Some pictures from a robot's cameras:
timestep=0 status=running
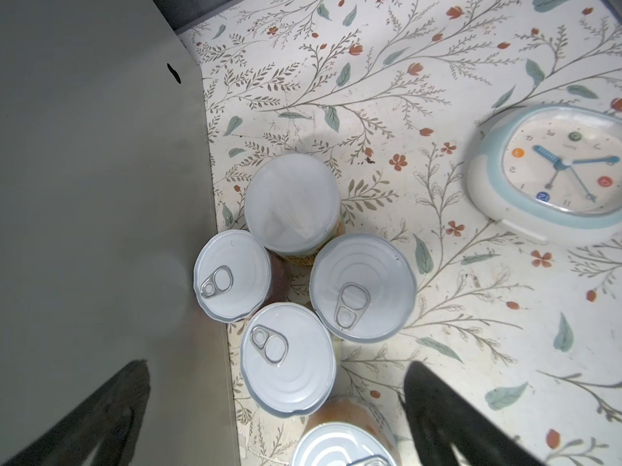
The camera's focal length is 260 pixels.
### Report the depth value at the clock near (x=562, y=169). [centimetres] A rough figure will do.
22

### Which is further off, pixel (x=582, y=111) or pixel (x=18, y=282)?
pixel (x=582, y=111)

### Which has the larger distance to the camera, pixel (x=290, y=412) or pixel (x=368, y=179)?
pixel (x=368, y=179)

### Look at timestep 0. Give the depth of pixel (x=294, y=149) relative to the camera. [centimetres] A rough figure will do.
31

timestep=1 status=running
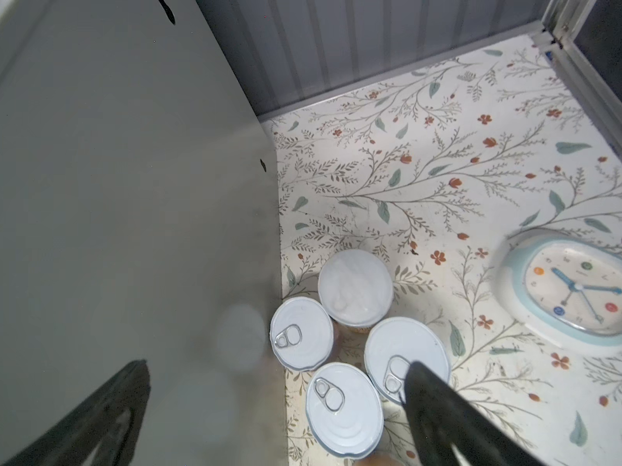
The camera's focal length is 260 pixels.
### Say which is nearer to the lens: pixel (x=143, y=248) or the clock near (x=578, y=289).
pixel (x=143, y=248)

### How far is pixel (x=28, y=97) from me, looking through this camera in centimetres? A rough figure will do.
10

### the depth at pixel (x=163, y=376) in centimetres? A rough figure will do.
15

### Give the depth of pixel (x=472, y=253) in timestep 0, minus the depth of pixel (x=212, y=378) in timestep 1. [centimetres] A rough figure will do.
5

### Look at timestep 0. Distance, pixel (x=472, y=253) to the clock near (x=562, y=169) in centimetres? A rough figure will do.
8

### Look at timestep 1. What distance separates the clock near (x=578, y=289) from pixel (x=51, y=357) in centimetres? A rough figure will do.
40

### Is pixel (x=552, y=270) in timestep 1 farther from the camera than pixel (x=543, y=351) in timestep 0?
Yep

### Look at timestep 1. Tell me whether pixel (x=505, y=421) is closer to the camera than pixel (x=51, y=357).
Nope

